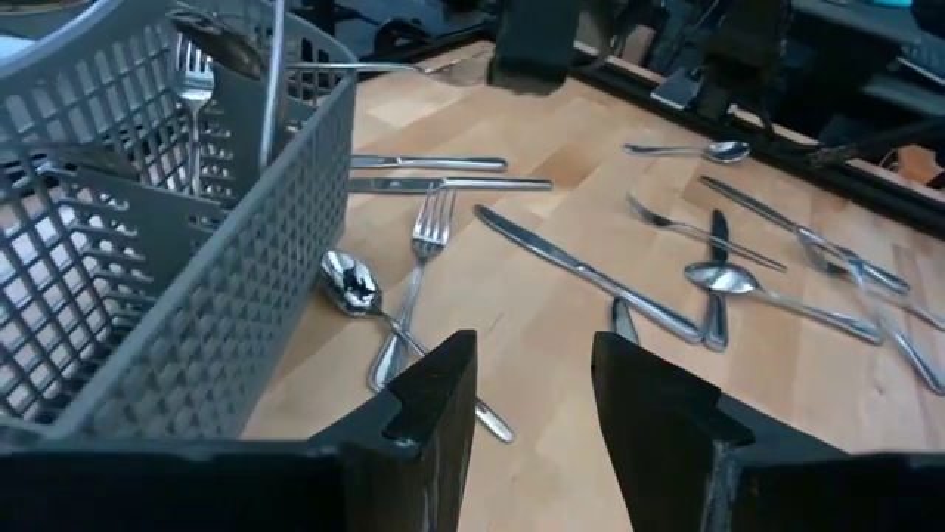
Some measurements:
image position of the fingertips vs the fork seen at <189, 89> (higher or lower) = lower
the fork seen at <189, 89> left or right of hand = left
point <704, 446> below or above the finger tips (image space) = below
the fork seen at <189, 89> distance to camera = 10in
